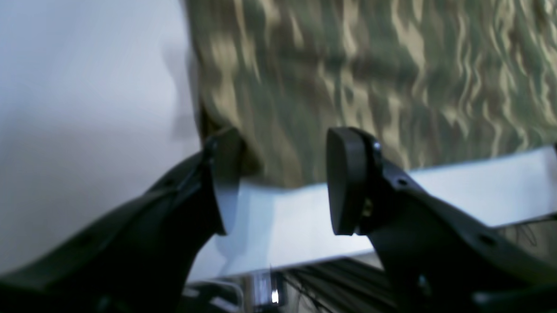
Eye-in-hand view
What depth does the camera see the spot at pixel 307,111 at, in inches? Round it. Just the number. 7
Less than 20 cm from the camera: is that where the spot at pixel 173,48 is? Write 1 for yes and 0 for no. 1
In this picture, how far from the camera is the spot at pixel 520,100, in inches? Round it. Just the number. 10
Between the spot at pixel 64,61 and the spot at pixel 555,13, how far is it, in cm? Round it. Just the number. 51
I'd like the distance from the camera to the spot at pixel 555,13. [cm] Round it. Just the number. 30
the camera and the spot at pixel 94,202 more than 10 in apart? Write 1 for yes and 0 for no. 0
